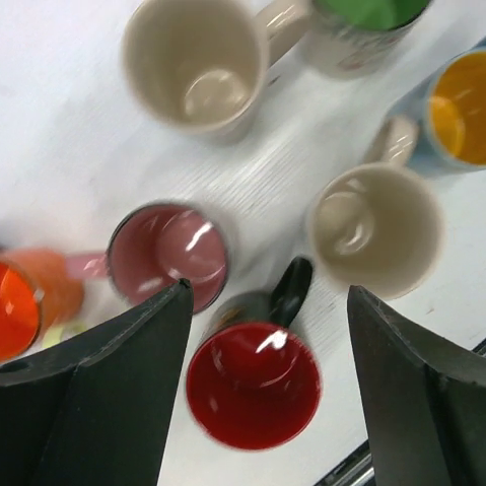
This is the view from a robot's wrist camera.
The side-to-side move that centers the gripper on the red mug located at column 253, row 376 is 2.4 cm to the left.
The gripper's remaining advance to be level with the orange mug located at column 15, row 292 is 12.6 cm.
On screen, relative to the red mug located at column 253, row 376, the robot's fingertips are higher.
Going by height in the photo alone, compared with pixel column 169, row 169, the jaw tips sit lower.
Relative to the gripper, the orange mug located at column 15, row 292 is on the left.
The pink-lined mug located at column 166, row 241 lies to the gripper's left.
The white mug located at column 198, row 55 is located 25.6 cm from the end effector's fingertips.
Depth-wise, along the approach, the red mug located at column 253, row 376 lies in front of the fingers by 6.9 cm.
